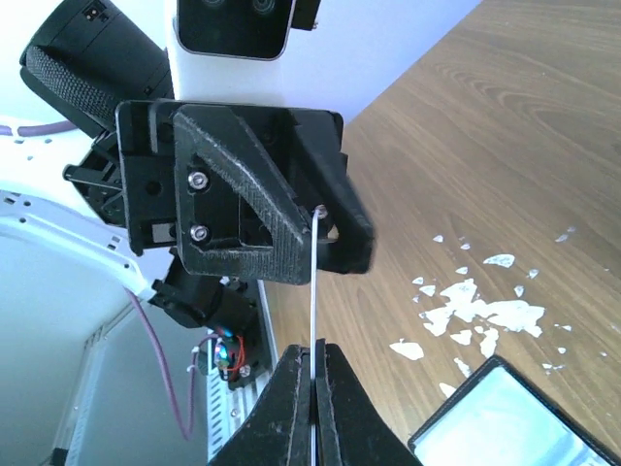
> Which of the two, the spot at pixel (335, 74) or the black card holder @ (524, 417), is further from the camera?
spot at pixel (335, 74)
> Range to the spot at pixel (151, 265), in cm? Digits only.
44.0
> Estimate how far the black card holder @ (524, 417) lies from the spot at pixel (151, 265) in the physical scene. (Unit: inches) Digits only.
15.4
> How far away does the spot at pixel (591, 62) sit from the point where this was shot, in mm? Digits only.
404
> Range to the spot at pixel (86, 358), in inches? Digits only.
35.5
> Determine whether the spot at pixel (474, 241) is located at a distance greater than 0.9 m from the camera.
no
